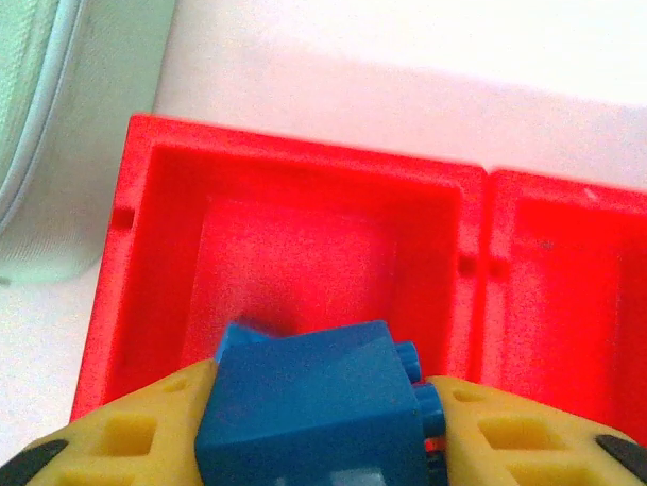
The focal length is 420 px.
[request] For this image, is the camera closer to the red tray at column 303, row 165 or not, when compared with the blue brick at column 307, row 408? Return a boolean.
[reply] false
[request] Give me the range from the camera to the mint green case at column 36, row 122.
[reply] 5 inches
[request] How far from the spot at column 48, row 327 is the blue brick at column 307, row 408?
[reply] 7 inches
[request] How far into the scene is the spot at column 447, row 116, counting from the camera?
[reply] 9 inches
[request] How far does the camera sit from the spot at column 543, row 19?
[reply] 9 inches
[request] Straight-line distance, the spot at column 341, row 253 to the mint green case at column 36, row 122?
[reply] 5 inches
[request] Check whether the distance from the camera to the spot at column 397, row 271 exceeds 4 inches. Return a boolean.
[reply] true
